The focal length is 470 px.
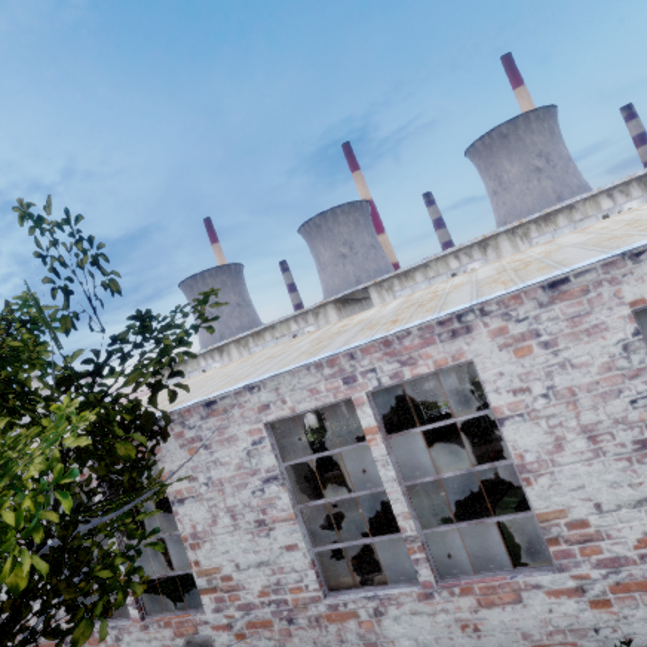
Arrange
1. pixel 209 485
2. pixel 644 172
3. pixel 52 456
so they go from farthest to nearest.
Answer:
pixel 644 172, pixel 209 485, pixel 52 456

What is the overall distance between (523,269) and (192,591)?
10.2 m

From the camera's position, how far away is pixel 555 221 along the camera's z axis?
26770 mm

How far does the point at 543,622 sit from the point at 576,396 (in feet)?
10.7

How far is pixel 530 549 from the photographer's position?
303 inches

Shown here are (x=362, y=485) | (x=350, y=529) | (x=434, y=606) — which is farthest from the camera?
(x=362, y=485)

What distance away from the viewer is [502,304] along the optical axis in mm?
6973

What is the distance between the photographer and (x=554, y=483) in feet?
22.7

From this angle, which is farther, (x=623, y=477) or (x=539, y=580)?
(x=539, y=580)

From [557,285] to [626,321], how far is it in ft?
3.02

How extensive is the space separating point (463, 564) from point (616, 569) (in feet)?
8.57

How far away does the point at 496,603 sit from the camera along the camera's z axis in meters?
7.31

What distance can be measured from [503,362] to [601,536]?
8.49 ft

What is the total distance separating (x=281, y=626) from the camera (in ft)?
28.1

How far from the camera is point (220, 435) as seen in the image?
871 cm

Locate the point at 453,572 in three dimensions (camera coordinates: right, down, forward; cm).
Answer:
(214, 418, 829)

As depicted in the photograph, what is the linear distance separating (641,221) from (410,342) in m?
4.58

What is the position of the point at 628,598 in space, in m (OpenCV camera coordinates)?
(4.00, 3.65, 6.74)

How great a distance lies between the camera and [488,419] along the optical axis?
62.4 ft

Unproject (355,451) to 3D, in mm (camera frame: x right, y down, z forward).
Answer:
(1208, 5190, 19451)

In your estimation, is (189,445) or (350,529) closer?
(189,445)

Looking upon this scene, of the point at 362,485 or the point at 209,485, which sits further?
the point at 362,485

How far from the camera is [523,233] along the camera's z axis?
27.3 m
